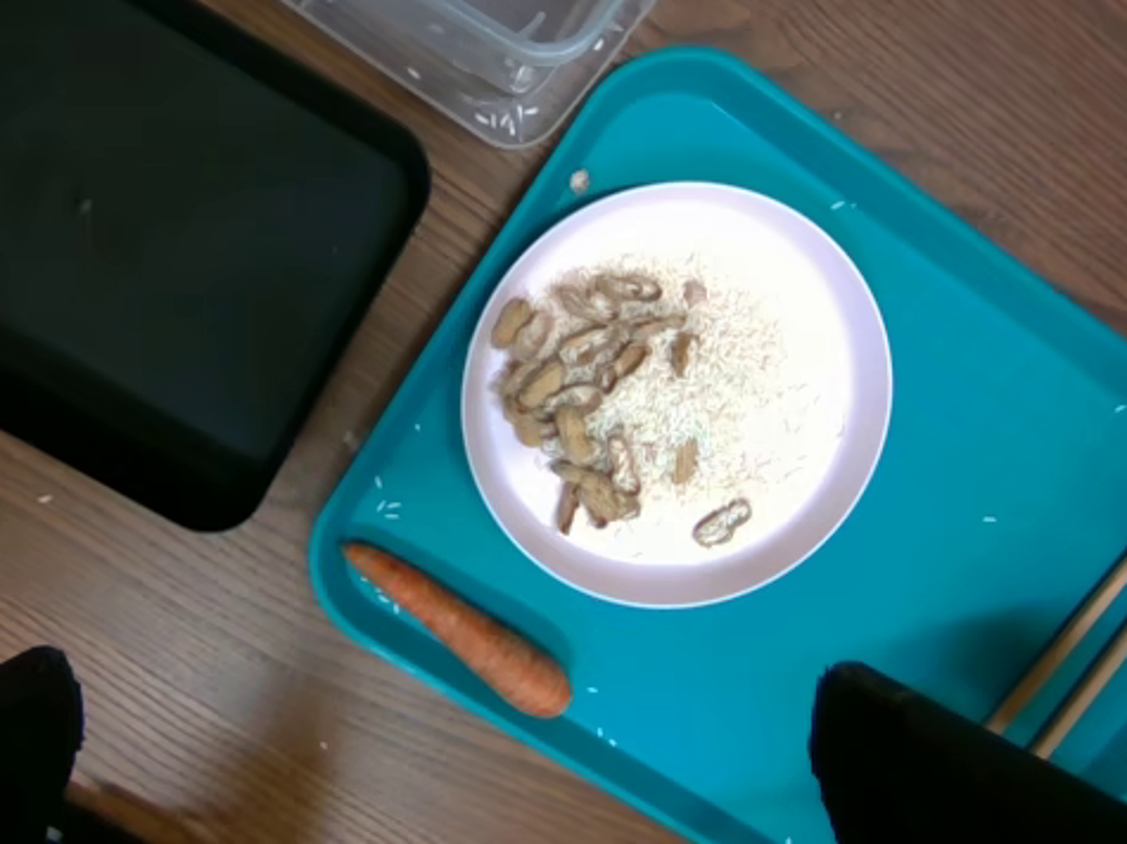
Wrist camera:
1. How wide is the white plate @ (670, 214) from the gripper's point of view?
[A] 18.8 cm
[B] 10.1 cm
A
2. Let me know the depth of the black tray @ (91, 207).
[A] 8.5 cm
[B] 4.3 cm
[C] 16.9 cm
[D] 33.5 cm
D
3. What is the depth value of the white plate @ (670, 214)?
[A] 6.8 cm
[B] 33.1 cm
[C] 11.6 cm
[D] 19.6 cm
B
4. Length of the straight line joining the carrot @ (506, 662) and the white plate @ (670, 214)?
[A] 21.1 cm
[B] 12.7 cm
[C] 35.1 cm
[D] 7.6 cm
A
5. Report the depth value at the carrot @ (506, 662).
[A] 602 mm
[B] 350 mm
B
